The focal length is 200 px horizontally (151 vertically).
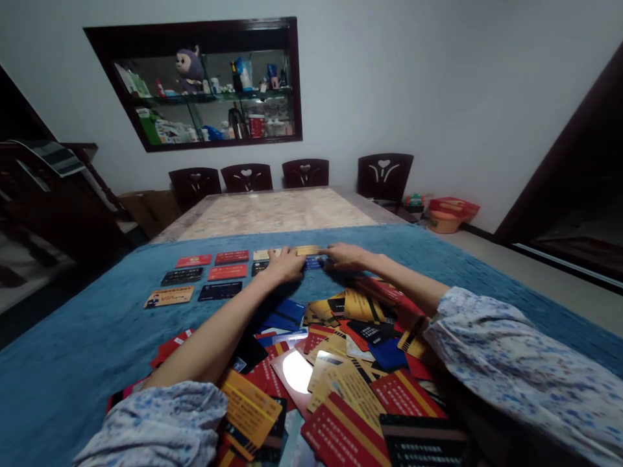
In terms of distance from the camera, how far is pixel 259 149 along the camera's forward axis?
1.740 meters

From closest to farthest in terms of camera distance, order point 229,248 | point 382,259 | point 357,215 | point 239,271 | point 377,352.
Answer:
point 377,352
point 382,259
point 239,271
point 229,248
point 357,215

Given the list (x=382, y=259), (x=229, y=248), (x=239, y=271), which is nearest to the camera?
(x=382, y=259)

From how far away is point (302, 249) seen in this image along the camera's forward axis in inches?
22.07

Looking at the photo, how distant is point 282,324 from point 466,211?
7.690 feet

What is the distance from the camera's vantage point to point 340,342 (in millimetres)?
296

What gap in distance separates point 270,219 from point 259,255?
1.057 feet

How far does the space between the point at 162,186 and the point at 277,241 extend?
189.1 centimetres

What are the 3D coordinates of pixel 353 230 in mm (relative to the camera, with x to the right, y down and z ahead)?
(133, -11, 688)

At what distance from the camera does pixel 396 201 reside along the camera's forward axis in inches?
74.78

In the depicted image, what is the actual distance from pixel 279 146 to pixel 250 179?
1.521 feet

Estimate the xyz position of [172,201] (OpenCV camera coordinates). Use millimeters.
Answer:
(-1378, -420, 1877)

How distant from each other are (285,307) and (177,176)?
6.460ft

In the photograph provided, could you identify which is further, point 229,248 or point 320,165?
point 320,165

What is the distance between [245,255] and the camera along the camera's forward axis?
0.522 metres

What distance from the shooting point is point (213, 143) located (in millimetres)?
1631

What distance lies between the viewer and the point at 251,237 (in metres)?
0.664

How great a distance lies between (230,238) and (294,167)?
136.0cm

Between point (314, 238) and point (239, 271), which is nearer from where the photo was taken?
point (239, 271)

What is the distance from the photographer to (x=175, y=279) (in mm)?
441

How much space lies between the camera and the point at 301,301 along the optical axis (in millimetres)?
385

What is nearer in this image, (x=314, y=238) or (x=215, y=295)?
(x=215, y=295)

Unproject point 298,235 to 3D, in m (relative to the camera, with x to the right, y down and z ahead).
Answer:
(-0.043, 0.010, 0.657)
